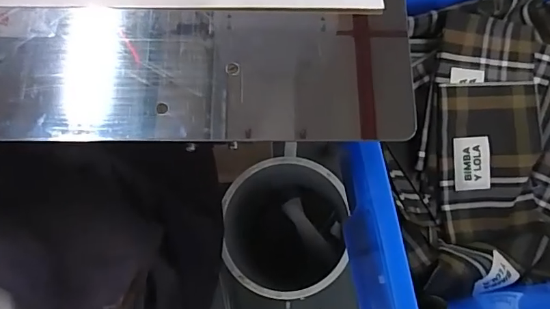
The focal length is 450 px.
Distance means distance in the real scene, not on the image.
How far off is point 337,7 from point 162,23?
0.124 meters

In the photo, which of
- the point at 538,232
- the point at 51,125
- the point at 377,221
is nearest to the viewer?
the point at 51,125

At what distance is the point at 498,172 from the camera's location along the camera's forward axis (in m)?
0.508

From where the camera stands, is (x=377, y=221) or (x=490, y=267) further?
(x=490, y=267)

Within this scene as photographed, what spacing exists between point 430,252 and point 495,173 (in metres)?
0.136

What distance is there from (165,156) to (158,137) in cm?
18.9

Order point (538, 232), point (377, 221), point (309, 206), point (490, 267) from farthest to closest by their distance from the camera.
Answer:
point (309, 206) → point (538, 232) → point (490, 267) → point (377, 221)

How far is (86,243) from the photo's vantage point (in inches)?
12.58

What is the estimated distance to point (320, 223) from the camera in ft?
3.469

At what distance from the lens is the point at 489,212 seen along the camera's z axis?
51.6cm

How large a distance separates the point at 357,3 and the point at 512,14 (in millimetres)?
310

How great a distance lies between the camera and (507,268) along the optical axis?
490 mm

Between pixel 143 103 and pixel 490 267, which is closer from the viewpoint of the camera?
pixel 143 103

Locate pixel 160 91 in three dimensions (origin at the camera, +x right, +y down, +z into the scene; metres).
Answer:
(-0.077, -0.043, 0.306)

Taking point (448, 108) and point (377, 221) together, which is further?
point (448, 108)

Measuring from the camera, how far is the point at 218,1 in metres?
0.319

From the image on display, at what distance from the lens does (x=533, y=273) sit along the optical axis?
505 mm

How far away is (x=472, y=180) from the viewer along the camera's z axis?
50.9cm

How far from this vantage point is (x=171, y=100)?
1.001 feet

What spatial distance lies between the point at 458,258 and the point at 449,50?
224mm

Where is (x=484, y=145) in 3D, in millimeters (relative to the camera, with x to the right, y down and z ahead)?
(239, -11, 509)

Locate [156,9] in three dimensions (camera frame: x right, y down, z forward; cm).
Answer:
(-8.3, -10.2, 32.0)

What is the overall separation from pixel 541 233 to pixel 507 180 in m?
0.079
